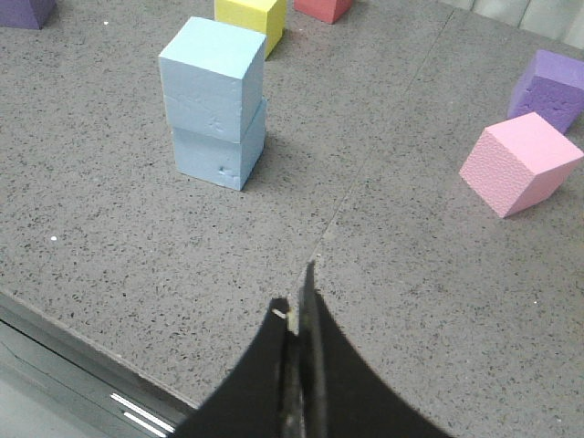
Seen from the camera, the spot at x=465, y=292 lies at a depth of 35.6 centimetres.
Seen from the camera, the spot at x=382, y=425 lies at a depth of 6.3 centimetres.
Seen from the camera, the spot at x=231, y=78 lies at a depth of 30.3 centimetres.
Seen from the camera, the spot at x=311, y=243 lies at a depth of 36.8 centimetres.
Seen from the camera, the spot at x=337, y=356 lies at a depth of 8.4 centimetres.
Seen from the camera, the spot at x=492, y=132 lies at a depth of 39.0 centimetres.
